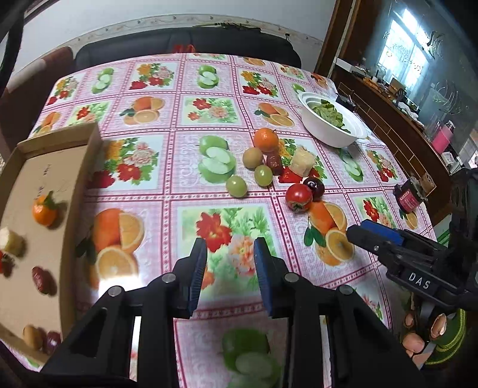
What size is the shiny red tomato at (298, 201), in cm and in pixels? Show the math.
Real size ≈ 3.2 cm
Edge pixels: (298, 183), (298, 212)
Apparent size = 212 − 183 = 29 px
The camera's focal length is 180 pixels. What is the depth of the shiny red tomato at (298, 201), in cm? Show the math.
Depth = focal length × real size / apparent size = 180 × 3.2 / 29 = 19.9 cm
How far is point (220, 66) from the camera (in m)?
0.365
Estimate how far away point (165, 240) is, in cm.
16.6
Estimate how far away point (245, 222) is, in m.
0.192
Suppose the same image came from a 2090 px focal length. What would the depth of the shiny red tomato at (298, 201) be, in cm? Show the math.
Depth = focal length × real size / apparent size = 2090 × 3.2 / 29 = 230.6 cm
